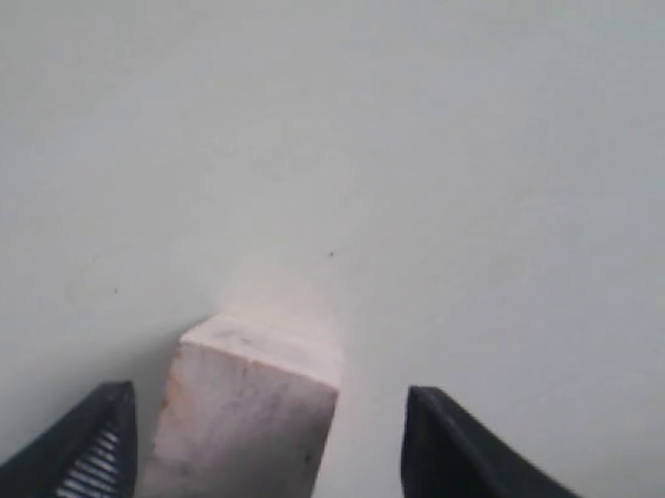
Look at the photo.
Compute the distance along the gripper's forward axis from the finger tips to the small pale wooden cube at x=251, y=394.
1.1 centimetres or so.
